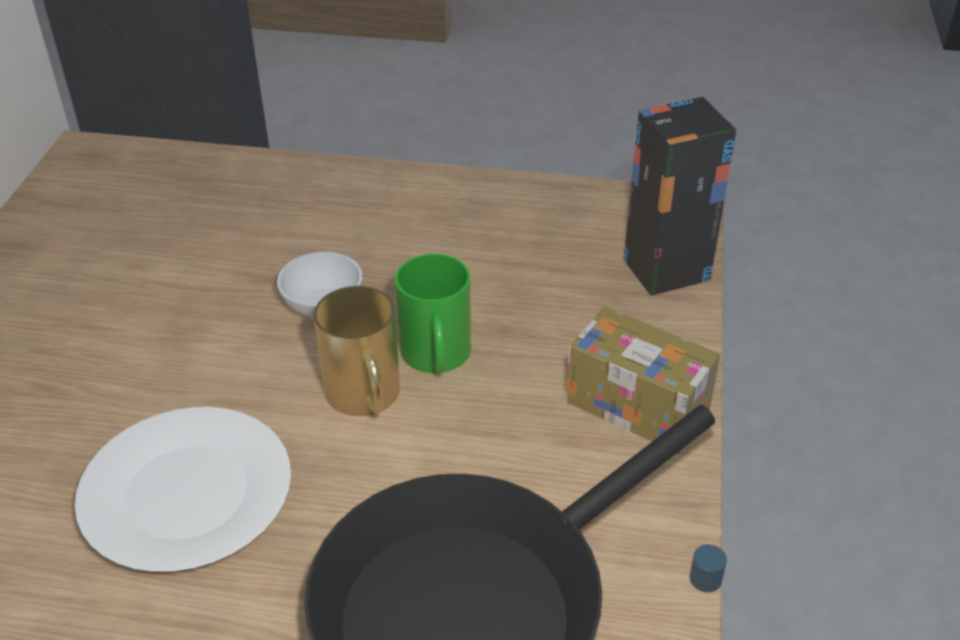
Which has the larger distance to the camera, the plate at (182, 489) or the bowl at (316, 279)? bowl
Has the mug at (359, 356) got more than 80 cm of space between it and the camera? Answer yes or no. yes
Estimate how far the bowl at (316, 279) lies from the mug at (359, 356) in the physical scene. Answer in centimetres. 22
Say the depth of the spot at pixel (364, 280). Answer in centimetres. 126
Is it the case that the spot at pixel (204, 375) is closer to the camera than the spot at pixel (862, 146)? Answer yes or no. yes
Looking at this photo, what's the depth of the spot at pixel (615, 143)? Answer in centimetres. 319
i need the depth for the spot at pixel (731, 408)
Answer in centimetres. 241
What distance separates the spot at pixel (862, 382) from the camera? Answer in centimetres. 247
